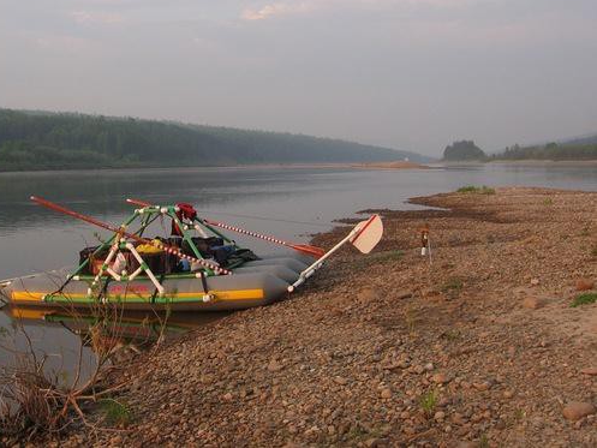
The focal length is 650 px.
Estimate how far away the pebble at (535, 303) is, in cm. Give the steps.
Edge pixels: (522, 301), (545, 303)
True size ≈ 31.3 cm
Size in the image = √((545 - 522)² + (303 - 301)²) = 23 px
Depth = focal length × true size / size in the image = 650 × 31.3 / 23 = 884.6 cm
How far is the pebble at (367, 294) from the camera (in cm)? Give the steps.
Edge pixels: (356, 297), (381, 293)
True size ≈ 39.7 cm
Size in the image = √((381 - 356)² + (297 - 293)²) = 25 px
Depth = focal length × true size / size in the image = 650 × 39.7 / 25 = 1032.2 cm
